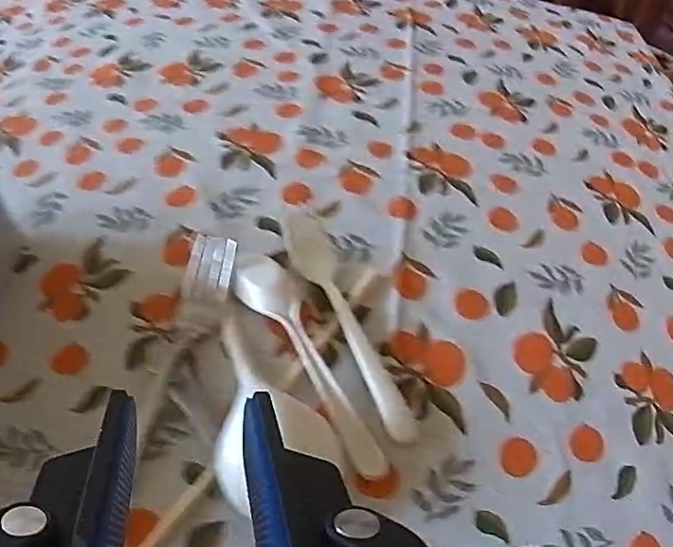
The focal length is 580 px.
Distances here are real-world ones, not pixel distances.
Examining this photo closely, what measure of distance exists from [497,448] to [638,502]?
0.086m

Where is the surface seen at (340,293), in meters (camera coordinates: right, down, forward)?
(0.002, 0.011, 0.319)

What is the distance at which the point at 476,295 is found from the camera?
0.334 meters

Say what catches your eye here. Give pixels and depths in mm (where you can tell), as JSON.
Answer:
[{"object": "ceramic spoon", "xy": [231, 464]}, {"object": "clear fork", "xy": [208, 274]}, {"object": "tablecloth", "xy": [572, 293], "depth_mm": 340}]

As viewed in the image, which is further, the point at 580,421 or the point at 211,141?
the point at 211,141

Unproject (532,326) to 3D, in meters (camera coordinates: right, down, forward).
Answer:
(0.114, 0.030, 0.322)

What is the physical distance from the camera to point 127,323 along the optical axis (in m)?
0.304

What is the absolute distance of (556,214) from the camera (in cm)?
38.5

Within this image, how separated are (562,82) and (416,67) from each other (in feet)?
0.474

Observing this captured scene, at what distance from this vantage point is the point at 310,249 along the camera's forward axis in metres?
0.342

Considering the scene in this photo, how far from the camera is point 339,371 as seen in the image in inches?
11.67

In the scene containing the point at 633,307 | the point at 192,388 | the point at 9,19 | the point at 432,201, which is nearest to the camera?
the point at 192,388

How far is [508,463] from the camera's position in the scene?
0.268 metres

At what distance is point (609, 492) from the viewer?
0.259 m

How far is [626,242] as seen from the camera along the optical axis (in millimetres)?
373

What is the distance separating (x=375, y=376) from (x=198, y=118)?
257 mm

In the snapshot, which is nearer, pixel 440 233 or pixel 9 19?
pixel 440 233

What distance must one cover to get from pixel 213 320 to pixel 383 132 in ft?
0.675
